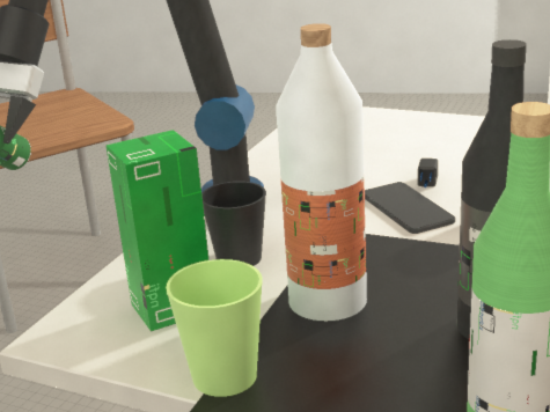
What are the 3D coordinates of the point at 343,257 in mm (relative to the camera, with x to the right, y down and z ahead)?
(72, 54, 932)

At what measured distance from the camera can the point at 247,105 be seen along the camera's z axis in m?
1.174

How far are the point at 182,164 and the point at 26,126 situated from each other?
1.413 metres

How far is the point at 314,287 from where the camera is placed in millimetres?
946

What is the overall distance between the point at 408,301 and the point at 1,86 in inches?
25.83

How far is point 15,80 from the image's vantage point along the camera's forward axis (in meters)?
1.240

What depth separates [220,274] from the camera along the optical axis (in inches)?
34.49

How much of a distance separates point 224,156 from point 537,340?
1.936ft

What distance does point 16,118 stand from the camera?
4.045ft

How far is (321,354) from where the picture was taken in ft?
2.965

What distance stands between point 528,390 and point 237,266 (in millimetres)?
301

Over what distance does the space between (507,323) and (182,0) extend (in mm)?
615

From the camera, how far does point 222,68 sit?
114.1cm

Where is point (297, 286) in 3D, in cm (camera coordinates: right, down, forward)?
(2.4, 8.8, 96.1)

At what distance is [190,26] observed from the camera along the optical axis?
111.2cm

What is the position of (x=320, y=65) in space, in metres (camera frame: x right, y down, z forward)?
(0.044, -0.137, 0.866)

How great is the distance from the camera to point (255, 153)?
4.688 ft
